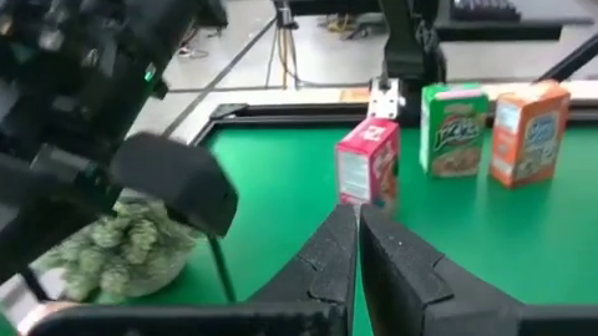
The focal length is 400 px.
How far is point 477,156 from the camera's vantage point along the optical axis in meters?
0.526

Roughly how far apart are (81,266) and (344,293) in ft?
1.195

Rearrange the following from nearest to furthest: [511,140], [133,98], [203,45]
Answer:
[133,98] → [511,140] → [203,45]

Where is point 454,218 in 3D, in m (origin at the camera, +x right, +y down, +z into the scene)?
(0.187, 0.060, 0.478)

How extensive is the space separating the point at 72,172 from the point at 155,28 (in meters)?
0.085

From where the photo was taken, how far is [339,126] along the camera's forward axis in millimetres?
699

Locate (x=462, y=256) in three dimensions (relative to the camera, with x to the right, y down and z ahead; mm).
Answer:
(176, 96, 428)

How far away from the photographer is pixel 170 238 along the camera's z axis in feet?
1.305

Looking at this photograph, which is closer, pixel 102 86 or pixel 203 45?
pixel 102 86

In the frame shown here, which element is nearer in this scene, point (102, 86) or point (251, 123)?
point (102, 86)

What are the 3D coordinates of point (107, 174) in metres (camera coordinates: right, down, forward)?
(-0.086, 0.003, 0.186)

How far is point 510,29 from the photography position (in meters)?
0.908

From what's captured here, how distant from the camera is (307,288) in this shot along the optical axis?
0.063 m

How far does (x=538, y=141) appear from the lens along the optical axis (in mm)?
476

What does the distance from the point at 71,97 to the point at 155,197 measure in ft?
0.205

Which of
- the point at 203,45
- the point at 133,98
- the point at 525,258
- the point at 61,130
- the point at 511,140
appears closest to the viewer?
the point at 61,130

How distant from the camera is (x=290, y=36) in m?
1.279

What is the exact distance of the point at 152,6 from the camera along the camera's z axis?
20.8 centimetres

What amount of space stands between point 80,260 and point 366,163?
276 mm

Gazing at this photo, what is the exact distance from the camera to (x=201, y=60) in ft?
12.401

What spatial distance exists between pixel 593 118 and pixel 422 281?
0.696 meters

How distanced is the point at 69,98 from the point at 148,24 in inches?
2.30

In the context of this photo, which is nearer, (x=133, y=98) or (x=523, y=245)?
(x=133, y=98)
